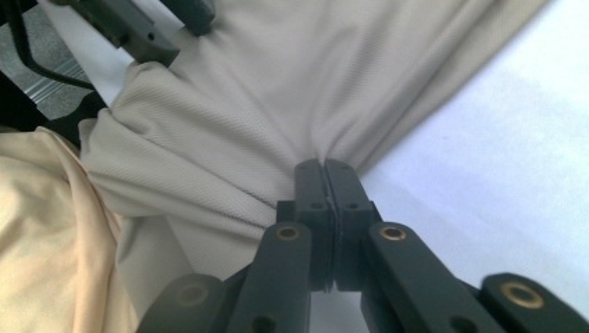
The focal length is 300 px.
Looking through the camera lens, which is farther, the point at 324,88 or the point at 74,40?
the point at 74,40

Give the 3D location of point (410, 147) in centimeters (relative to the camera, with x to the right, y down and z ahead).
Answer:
(4.4, -0.7, 11.4)

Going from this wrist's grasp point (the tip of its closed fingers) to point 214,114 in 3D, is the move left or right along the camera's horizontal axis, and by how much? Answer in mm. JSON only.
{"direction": "left", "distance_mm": 43}

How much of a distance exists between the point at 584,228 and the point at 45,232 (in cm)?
27.2

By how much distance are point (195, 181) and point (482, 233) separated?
0.110 m

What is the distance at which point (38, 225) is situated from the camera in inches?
7.45

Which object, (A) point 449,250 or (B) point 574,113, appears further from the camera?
(B) point 574,113

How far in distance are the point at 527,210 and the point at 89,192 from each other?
0.259 m

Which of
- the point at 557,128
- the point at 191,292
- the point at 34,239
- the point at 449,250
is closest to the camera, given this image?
the point at 191,292

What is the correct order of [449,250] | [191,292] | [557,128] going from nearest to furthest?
[191,292] < [449,250] < [557,128]

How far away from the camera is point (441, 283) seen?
0.176 feet

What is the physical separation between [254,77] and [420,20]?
8.3cm

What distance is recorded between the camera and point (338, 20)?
156 mm

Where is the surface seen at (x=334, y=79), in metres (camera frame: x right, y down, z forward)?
(0.018, -0.039, 0.136)

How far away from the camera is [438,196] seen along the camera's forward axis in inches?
3.96

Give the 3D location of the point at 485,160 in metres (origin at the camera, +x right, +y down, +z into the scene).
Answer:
(0.077, -0.002, 0.121)

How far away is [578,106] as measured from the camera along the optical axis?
0.125 meters

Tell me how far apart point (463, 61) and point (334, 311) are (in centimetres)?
11.2

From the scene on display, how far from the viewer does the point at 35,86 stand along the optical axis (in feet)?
3.973

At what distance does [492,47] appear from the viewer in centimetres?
12.7

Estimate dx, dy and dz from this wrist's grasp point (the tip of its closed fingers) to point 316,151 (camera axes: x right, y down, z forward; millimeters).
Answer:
(0, -12, 5)

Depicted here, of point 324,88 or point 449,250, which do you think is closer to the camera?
point 449,250

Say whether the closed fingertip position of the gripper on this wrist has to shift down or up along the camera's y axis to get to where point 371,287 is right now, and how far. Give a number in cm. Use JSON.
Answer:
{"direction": "down", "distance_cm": 2.2}

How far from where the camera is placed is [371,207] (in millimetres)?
76

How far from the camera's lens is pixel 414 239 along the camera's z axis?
0.218 feet

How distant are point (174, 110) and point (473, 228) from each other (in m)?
0.134

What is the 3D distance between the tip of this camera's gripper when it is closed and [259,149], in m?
0.028
